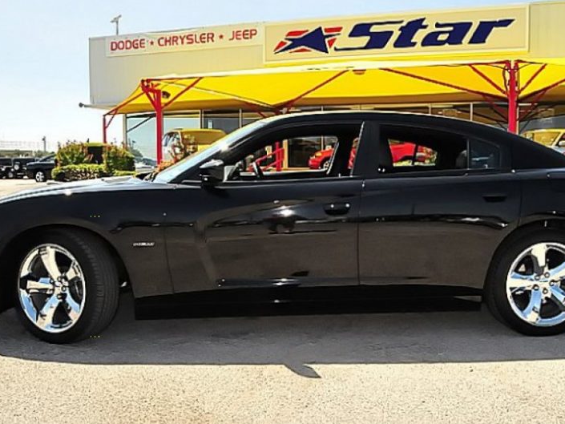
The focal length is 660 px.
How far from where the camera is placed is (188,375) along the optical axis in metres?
3.52

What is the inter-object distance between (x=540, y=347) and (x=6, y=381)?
3003mm

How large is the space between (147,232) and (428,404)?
190cm

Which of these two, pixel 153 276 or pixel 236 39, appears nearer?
pixel 153 276

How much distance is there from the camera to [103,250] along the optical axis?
13.1ft

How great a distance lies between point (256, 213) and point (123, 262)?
0.86m

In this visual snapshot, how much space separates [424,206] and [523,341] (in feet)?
3.39

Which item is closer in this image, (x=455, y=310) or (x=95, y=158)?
(x=455, y=310)

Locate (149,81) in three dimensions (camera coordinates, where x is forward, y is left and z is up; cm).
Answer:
(1242, 247, 243)

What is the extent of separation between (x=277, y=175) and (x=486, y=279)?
5.16 feet

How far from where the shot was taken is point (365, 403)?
308 cm

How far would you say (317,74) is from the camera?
14519 mm

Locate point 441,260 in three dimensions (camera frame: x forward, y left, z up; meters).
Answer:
(4.02, -0.98, -0.30)

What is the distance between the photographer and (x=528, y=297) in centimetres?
405

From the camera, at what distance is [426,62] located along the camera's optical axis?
11173mm

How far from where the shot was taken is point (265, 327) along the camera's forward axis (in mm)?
4365

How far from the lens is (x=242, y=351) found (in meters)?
3.89

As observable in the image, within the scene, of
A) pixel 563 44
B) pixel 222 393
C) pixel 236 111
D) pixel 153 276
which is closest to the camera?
pixel 222 393

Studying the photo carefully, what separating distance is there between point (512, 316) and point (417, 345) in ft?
2.13

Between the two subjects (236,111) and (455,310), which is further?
(236,111)

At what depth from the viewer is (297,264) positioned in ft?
13.0

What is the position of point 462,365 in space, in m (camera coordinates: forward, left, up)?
(3.58, -0.99, -0.85)

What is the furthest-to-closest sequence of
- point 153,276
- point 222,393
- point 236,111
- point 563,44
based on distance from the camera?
point 236,111
point 563,44
point 153,276
point 222,393
